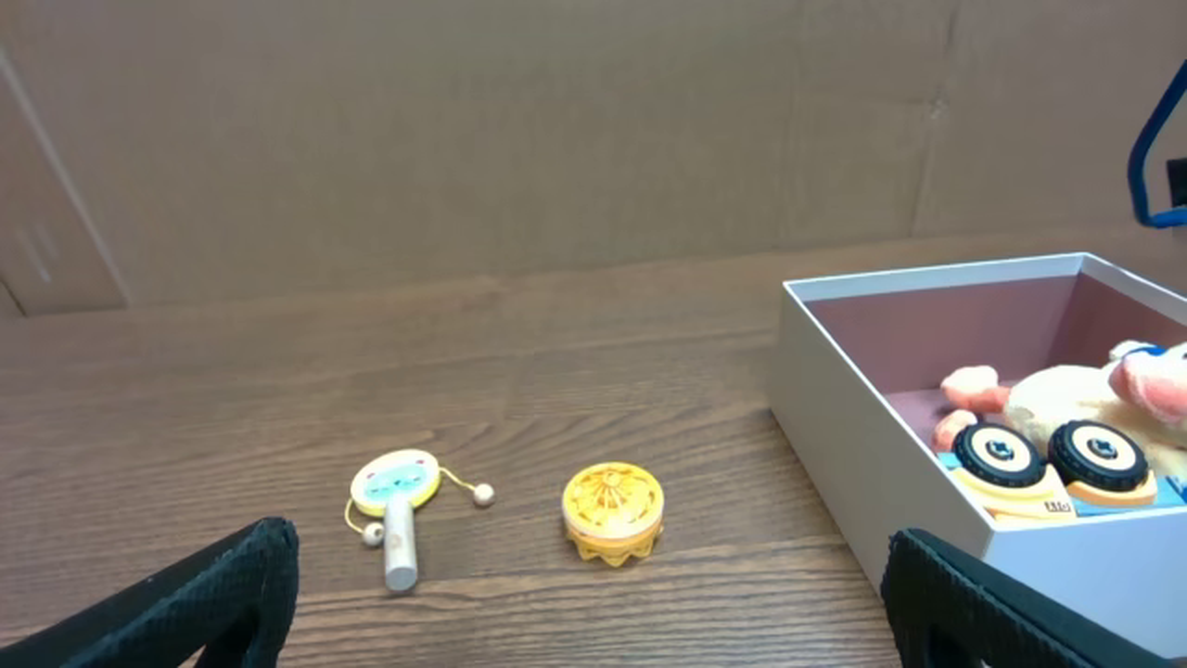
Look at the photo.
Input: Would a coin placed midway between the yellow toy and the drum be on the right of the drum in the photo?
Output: Yes
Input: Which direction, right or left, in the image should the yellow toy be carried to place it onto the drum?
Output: Left
